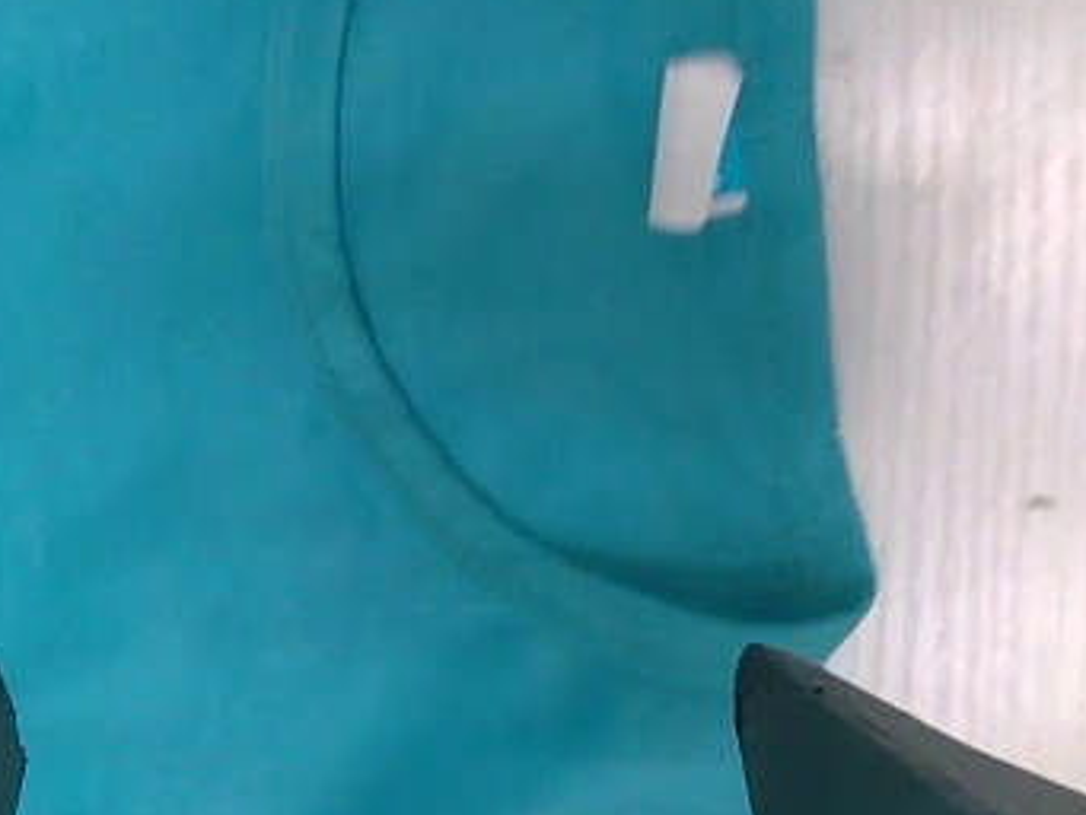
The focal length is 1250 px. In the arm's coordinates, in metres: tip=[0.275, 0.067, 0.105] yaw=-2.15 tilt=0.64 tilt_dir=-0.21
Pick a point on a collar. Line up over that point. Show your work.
Collar: at (323, 294)
Going straight down, the gripper lands at: (509, 486)
Offset right in the picture ≈ -0.037 m
Offset up in the picture ≈ 0.034 m
Picture right, in the arm's axes = (cos(yaw), sin(yaw)) = (cos(-2.15), sin(-2.15)) = (-0.547, -0.837)
Picture up, in the arm's axes = (-sin(yaw), cos(yaw)) = (0.837, -0.547)
Move = offset right × picture right + offset up × picture up = -0.037 × (-0.547, -0.837) + 0.034 × (0.837, -0.547) = (0.049, 0.012) m
Target = tip + move = (0.275, 0.067) + (0.049, 0.012) = (0.324, 0.079) m
Distance to move = √(0.049² + 0.012²) = 0.050 m
Lined up before moving (within 0.02 m)? 0.050 ≥ 0.02, so no
